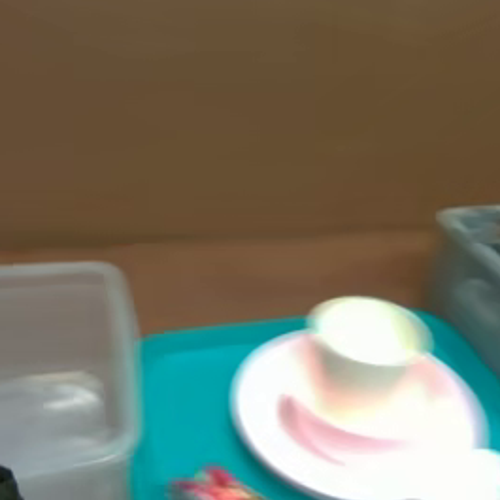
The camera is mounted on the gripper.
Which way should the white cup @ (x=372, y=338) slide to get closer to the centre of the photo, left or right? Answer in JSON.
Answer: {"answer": "left"}
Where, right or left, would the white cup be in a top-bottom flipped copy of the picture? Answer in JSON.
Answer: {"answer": "right"}
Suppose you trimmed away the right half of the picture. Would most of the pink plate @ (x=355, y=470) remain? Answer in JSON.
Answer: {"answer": "no"}
